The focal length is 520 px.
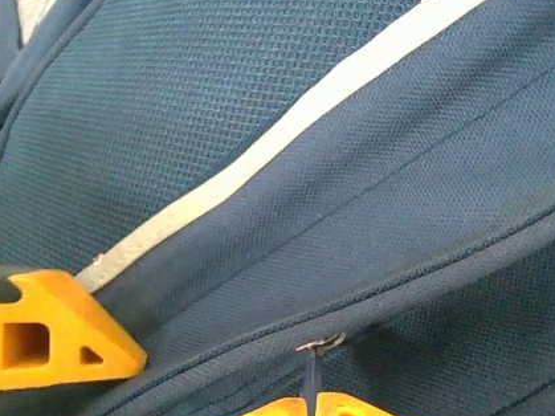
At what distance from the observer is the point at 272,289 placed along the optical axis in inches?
4.76

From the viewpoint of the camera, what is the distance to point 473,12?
0.10 m

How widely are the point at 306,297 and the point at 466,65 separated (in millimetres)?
58

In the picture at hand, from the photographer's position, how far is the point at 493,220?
96 mm

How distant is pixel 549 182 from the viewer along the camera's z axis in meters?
0.09

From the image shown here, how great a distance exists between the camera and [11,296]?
11.9cm

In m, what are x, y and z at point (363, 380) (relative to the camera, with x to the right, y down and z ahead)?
(0.019, 0.038, 0.113)

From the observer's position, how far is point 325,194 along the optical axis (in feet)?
0.38

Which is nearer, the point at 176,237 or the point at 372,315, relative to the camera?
the point at 372,315

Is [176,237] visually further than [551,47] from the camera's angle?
Yes

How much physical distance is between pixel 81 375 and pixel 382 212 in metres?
0.08

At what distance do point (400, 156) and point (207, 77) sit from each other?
2.24 inches

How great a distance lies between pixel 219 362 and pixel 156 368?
0.02 meters

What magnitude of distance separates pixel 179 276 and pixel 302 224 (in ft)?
0.12

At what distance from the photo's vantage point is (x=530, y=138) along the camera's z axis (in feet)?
0.32

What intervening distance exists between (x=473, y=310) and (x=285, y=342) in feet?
0.13

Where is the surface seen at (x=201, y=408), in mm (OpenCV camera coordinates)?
(-19, 51, 130)

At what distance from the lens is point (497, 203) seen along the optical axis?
9.7cm

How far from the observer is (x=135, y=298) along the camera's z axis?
0.14m

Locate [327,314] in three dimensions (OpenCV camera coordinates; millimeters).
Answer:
(10, 22, 105)
